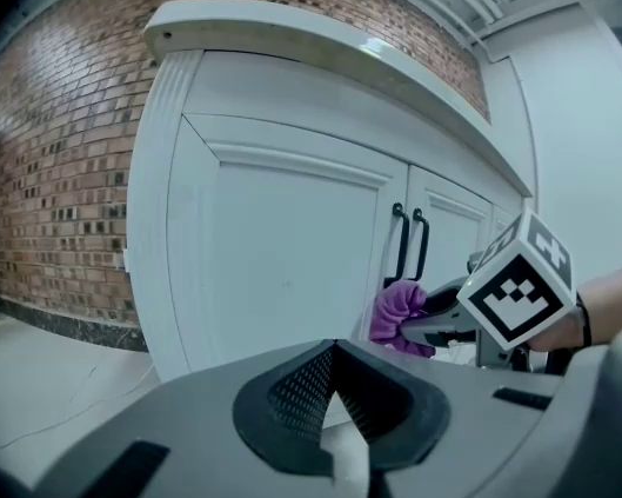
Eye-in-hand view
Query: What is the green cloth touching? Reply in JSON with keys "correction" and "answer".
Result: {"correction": "The cloth is purple, not green.", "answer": "A gripper and the front of the cabinet."}
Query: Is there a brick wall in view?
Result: Yes, there is a brick wall behind the cabinet.
Query: Which one is more distant from the lens: pixel <287, 360> or the cloth @ <400, 314>?
Result: The cloth @ <400, 314>
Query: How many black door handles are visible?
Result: There are two black door handles.
